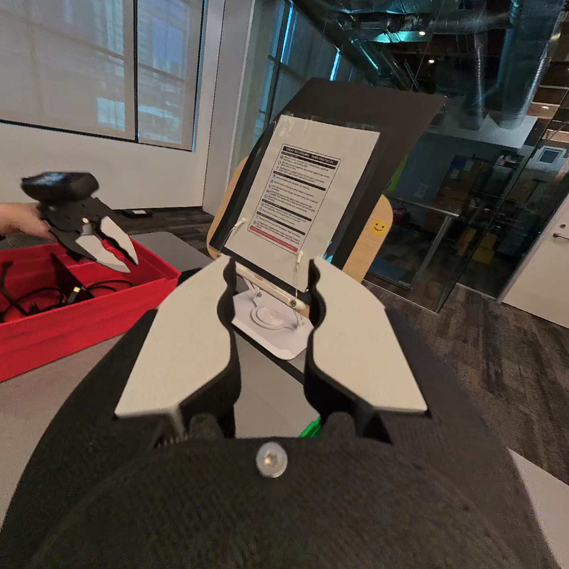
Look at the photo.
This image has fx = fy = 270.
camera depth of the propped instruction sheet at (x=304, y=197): 0.475 metres.
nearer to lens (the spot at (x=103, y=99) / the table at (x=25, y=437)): The table at (x=25, y=437).
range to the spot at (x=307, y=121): 0.474 metres.
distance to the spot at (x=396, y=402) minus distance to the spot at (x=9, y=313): -0.387 metres.
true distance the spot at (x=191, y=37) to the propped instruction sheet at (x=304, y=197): 3.529 metres.
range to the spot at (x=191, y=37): 2.733 metres.
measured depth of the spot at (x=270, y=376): 0.490 metres.
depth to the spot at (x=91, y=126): 2.389 metres.
